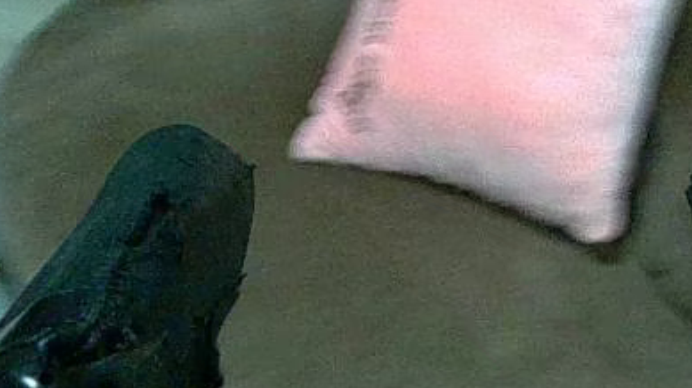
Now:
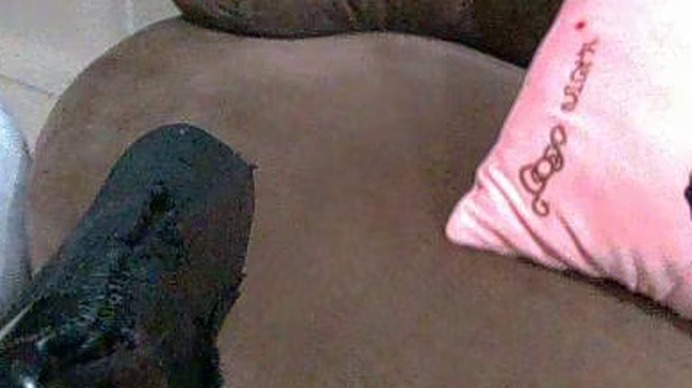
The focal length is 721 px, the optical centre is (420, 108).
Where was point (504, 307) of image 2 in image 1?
[338, 206]
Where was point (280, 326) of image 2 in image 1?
hidden
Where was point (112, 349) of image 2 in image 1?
on the gripper
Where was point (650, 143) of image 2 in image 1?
[438, 63]
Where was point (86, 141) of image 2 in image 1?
[16, 106]
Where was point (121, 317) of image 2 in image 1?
on the gripper
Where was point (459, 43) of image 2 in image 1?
out of view
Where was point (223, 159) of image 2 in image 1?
on the gripper
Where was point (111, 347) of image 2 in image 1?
on the gripper
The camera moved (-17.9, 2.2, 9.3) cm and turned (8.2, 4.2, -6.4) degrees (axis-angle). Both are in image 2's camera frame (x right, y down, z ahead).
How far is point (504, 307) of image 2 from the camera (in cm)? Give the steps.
Match in image 1: (338, 206)
Lens distortion: small
Corrected for the turn = (338, 206) rotated by (-8.2, -4.2, 6.4) degrees = (264, 302)
Disparity in x = 264 - 504 = -240 px
Pixels from centre = 264 - 420 = -156 px
Depth = (focal length · move right - pixels from centre · move ahead) / disparity = (721 · (-17.9) - (-156) · 9.3) / (-240) = (-12905.9 - (-1450.8)) / (-240) = -11455.1 / (-240) = 47.7 cm
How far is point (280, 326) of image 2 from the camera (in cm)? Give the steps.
Match in image 1: hidden, so can't triangulate
Depth ≈ 44.4 cm
